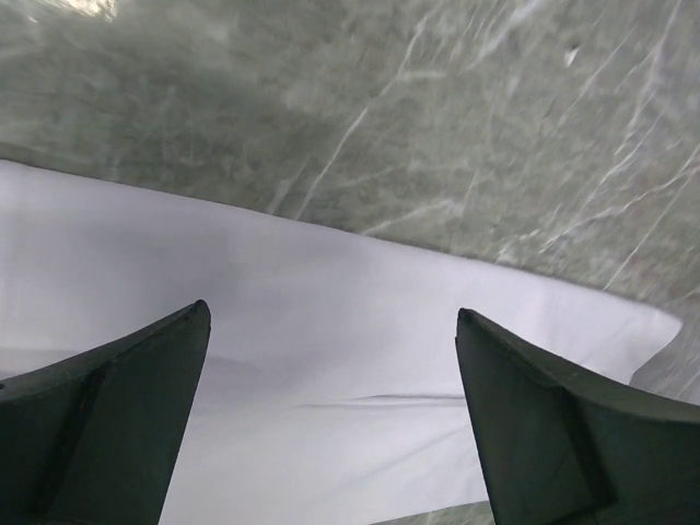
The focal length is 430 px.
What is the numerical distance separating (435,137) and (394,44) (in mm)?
52

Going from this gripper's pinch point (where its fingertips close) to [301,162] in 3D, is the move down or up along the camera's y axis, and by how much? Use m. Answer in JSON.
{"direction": "up", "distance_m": 0.064}

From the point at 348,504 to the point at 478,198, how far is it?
0.239 meters

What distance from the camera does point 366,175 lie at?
213 millimetres

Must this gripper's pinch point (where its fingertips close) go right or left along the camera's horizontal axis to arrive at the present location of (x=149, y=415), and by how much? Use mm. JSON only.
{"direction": "left", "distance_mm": 44}

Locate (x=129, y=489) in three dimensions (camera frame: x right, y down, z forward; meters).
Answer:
(-0.050, 0.051, 0.097)

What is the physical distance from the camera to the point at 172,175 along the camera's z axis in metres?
0.169

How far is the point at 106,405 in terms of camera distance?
8.7 centimetres

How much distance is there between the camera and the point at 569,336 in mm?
380

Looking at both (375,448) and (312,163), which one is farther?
(375,448)

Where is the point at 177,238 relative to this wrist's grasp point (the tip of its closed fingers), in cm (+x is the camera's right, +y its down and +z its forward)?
(-6.6, -2.9, 3.1)

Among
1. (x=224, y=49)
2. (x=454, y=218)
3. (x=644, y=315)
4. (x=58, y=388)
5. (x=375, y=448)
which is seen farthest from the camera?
(x=644, y=315)

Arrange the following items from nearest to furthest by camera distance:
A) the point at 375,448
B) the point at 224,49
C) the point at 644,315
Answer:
the point at 224,49, the point at 375,448, the point at 644,315

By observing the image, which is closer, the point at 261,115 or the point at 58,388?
the point at 58,388

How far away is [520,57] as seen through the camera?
0.230 metres

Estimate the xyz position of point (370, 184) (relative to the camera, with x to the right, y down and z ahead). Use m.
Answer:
(0.011, -0.041, 0.216)

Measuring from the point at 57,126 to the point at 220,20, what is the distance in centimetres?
6.8

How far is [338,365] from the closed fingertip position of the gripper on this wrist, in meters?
0.114

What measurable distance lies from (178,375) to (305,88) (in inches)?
4.94

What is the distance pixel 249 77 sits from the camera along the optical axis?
168 millimetres

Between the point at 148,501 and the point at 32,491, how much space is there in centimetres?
4.3

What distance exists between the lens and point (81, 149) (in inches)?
5.93

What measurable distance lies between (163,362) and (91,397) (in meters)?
0.031

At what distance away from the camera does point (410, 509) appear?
36.3 cm

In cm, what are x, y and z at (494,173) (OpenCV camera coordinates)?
(8.8, -5.5, 25.5)

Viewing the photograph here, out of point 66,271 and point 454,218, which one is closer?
point 66,271

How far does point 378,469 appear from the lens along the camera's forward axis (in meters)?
0.317
